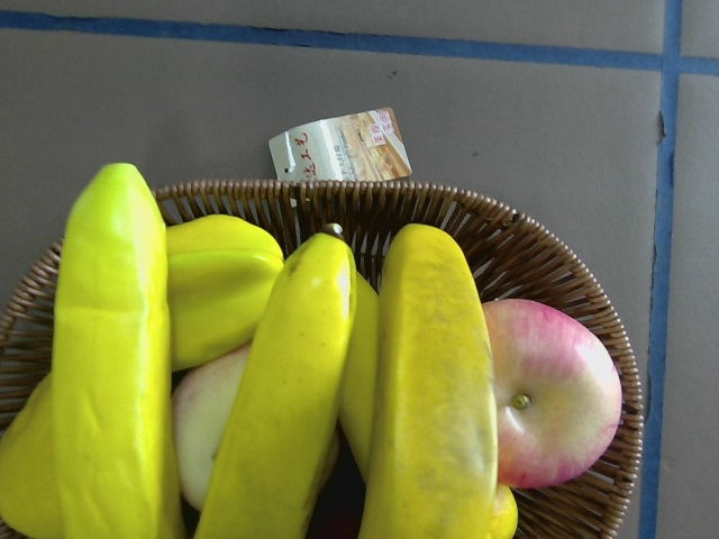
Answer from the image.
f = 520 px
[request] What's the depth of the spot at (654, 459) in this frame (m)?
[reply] Roughly 0.292 m from the viewpoint.
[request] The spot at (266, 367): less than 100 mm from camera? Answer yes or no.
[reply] no
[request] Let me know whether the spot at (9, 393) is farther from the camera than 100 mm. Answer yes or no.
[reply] yes
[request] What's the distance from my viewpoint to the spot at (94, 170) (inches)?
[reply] The depth is 11.3 in.
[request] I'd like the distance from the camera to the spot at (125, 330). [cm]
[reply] Approximately 18.2 cm.
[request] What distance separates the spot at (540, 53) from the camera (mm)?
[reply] I'd estimate 294 mm.
